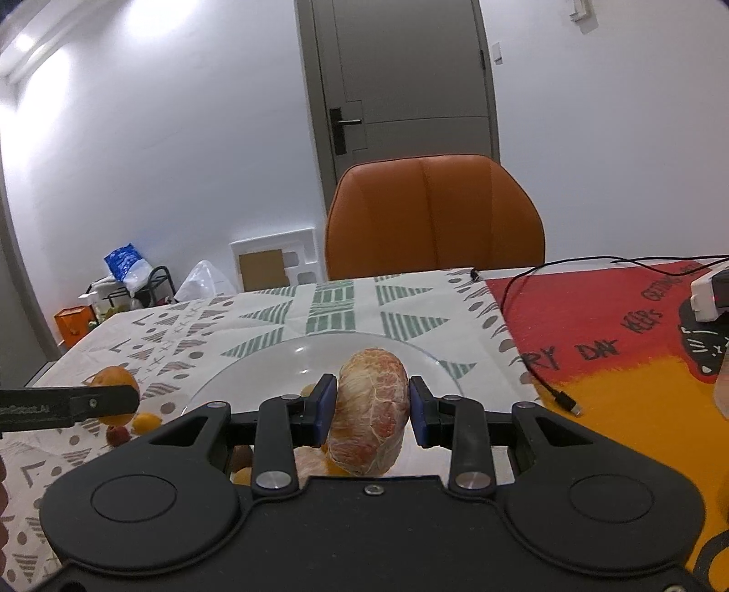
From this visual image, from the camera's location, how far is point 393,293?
17.56 inches

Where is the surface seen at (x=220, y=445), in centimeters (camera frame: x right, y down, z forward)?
(-3.8, 3.6, 7.2)

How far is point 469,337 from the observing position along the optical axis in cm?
32.6

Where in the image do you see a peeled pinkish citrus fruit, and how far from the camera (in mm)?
(370,410), 116 mm

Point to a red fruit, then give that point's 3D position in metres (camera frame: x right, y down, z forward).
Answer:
(117, 436), at (-0.237, 0.125, 0.228)

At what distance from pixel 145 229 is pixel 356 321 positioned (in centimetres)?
187.5

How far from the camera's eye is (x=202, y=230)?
5.448 feet

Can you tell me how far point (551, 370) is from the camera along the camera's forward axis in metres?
0.278

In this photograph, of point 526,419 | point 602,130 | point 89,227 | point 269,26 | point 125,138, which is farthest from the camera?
point 89,227

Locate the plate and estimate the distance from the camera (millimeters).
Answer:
[273,360], 286 millimeters

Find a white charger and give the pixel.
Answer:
(708, 294)

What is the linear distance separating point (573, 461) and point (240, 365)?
0.891 ft

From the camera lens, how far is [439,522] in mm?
46

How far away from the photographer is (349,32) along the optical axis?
124.7 cm

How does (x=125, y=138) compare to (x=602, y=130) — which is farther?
(x=125, y=138)

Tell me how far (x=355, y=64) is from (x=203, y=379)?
157.1 cm

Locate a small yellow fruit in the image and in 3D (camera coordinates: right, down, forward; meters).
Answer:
(146, 421), at (-0.205, 0.109, 0.241)

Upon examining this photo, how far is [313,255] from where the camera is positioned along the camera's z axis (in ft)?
5.623

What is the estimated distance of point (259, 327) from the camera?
0.403 m

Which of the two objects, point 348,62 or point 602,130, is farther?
point 348,62

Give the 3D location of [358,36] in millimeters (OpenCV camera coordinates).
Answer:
(-74, -1257, 1260)

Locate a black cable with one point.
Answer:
(542, 383)

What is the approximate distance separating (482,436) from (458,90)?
1713 millimetres
